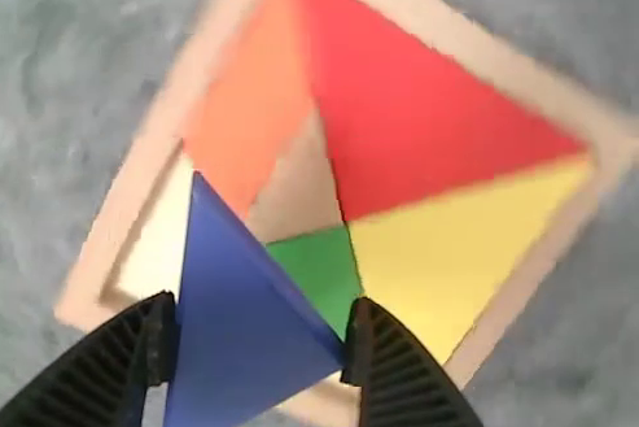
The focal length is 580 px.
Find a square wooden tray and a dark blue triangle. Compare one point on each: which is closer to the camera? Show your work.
Square wooden tray: pixel (529, 83), depth ≈ 15.0 cm
Dark blue triangle: pixel (231, 326), depth ≈ 11.6 cm
Comparison: 11.6 < 15.0
Closer to the camera: dark blue triangle
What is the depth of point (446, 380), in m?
0.10
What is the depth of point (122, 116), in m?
0.16
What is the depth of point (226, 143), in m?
0.15
